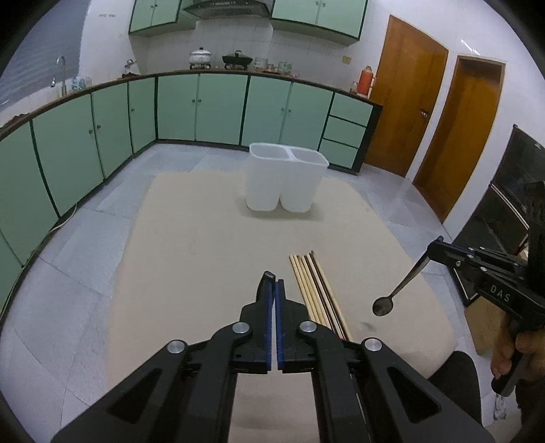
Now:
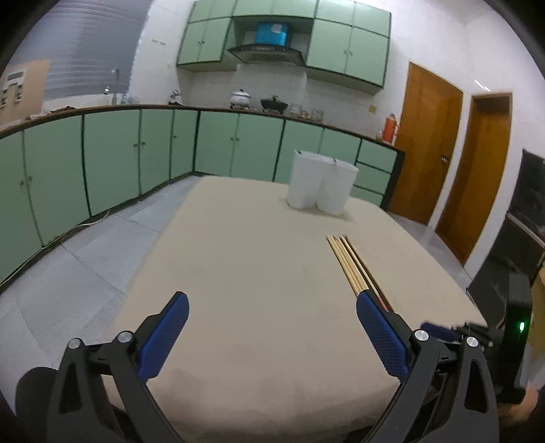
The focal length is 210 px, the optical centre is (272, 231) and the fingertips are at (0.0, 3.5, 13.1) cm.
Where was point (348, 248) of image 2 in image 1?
[312, 269]
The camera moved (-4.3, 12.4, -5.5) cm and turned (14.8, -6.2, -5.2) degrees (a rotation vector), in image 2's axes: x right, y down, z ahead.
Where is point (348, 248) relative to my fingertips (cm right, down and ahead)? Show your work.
Match in image 1: (312, 269)
Lens distortion: small
With the camera's turn undone = (312, 269) rotated by (-14.8, 6.2, 5.2) degrees = (334, 336)
Disparity in y = 336 - 248 = 88 px
Pixels from centre = 336 - 231 = 105 px
Depth = (focal length * move down - pixels from centre * move ahead) / disparity = (210 * 12.4 - 105 * (-5.5)) / 88 = (2604 - (-577.5)) / 88 = 3181.5 / 88 = 36.2 cm
Right of the camera: about 13.9 cm
Down from the camera: about 3.0 cm
From the fingertips = (right, down, depth) - fingertips = (13.9, 3.0, 36.2) - (0.0, 3.5, 13.1) = (13.9, -0.5, 23.1) cm
Between the fingers? no
